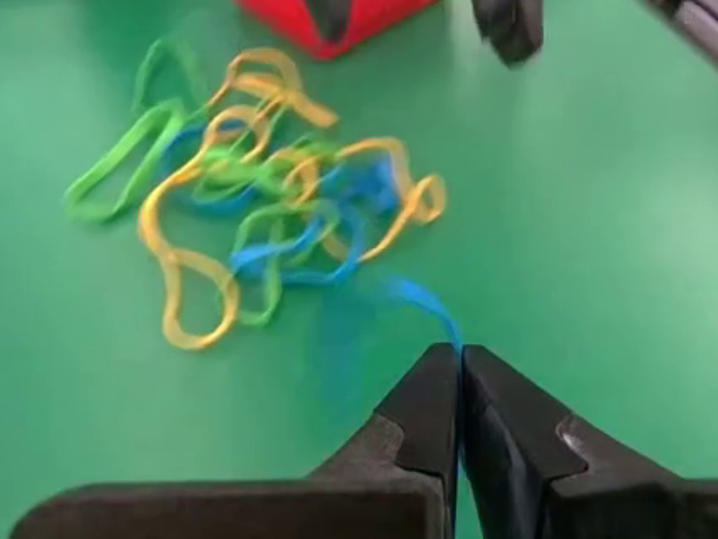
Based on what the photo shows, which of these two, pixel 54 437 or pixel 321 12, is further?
pixel 54 437

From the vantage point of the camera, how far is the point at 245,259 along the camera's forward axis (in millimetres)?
230

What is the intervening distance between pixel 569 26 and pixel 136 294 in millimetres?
329

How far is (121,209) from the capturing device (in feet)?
0.874

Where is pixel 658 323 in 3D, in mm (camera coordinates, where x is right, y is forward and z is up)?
(138, 238, -25)

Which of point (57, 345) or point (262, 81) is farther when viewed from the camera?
point (262, 81)

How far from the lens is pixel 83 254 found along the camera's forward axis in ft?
0.837

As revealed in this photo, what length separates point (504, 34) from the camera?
121mm

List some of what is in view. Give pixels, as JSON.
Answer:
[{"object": "blue rubber band", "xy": [421, 294]}]

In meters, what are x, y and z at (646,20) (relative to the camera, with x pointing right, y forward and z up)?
(0.210, 0.379, 0.181)

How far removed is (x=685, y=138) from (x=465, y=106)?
133 millimetres

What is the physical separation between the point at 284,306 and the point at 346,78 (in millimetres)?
161

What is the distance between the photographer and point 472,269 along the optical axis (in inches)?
9.98

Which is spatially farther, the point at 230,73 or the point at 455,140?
the point at 230,73

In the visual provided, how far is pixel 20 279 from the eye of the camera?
0.247 meters

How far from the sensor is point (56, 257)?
10.01 inches

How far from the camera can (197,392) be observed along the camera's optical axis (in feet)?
0.720
